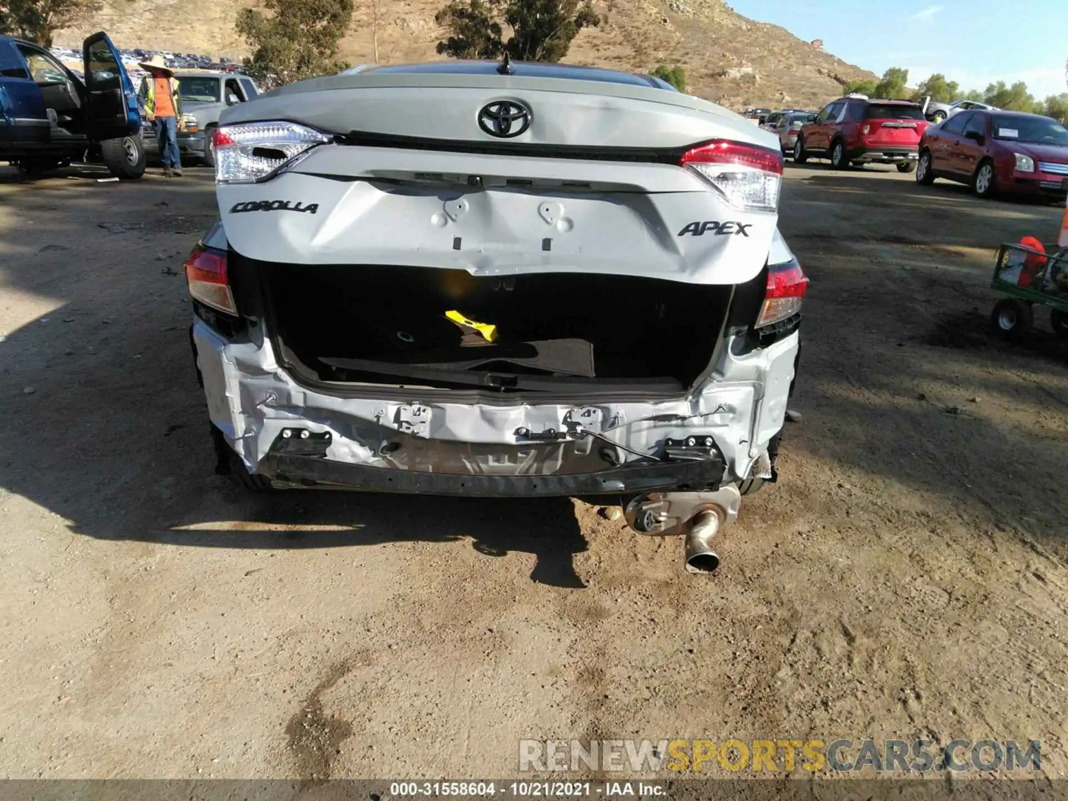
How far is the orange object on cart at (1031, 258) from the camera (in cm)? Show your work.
Endpoints: (1029, 235), (1028, 286)
Real span ≈ 37.3 cm
Span in pixels = √((1029 − 1028)² + (286 − 235)²) = 51 px
Focal length ≈ 760 px
Distance from the camera = focal length × real span / span in pixels = 760 × 37.3 / 51 = 555.8 cm
